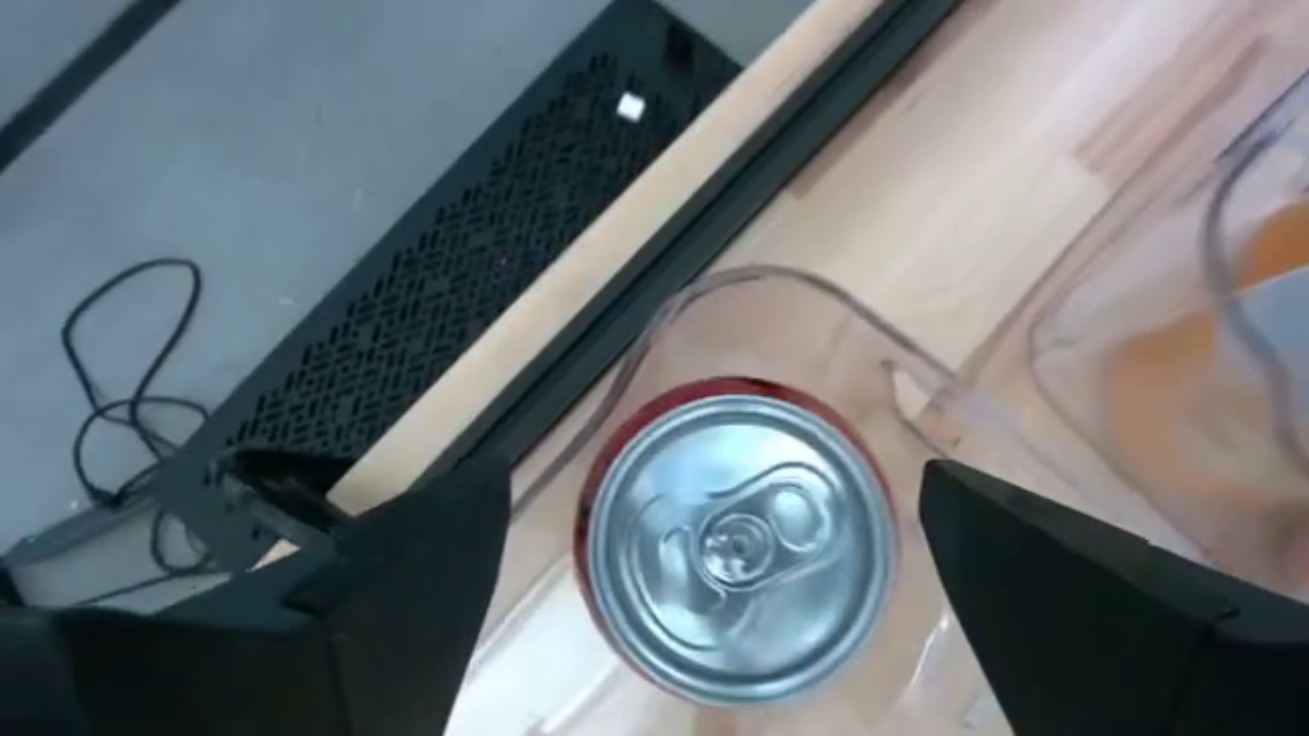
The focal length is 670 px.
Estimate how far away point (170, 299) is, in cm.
106.0
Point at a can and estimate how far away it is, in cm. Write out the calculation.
Position in the image: (733, 532)
Endpoints: (575, 542), (896, 542)
Size in pixels = 896 - 575 = 321 px
Physical size ≈ 5.4 cm
Distance from the camera = focal length * physical size / size in pixels = 670 * 5.4 / 321 = 11.3 cm
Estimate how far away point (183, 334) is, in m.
1.039
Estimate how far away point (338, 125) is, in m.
1.073
